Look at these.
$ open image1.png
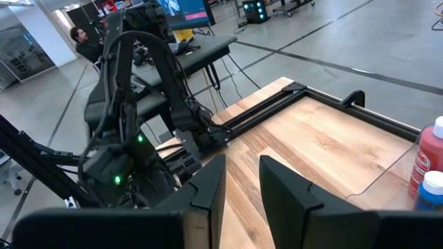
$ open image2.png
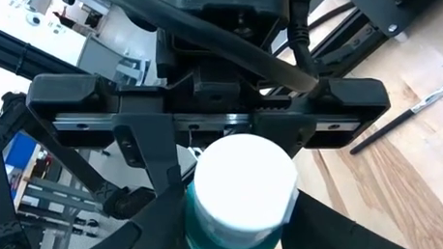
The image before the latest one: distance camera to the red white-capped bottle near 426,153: 1 ft
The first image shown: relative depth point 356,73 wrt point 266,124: 5 ft
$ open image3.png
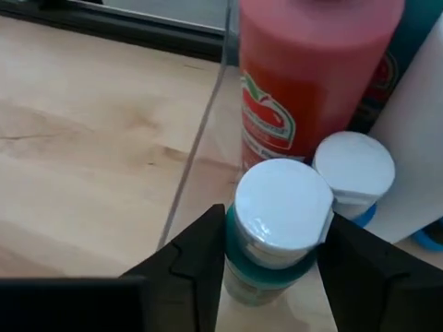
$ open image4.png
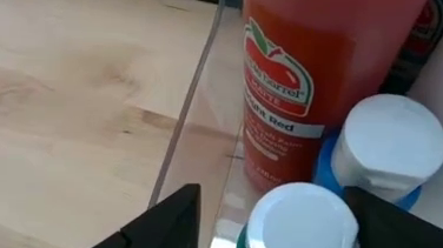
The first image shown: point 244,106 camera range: 3 ft
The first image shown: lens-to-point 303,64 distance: 9 ft
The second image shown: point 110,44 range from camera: 11 ft
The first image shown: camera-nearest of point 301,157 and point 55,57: point 301,157
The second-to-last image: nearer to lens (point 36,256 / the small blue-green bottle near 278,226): the small blue-green bottle near 278,226
